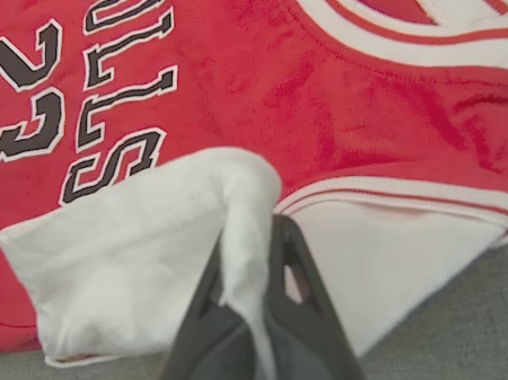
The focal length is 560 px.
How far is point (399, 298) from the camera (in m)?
0.154
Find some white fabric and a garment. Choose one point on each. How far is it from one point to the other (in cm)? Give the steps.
White fabric: pixel (107, 258), depth ~ 15.9 cm
Garment: pixel (247, 5), depth ~ 24.2 cm
Offset in the image plane ~ 10.8 cm
Depth offset = 24.2 - 15.9 = 8.3 cm
Straight-line distance = sqrt(offset in the image plane**2 + depth offset**2) = sqrt(10.8**2 + 8.3**2) = 13.6 cm
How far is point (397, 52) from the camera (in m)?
0.192
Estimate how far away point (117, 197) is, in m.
0.155
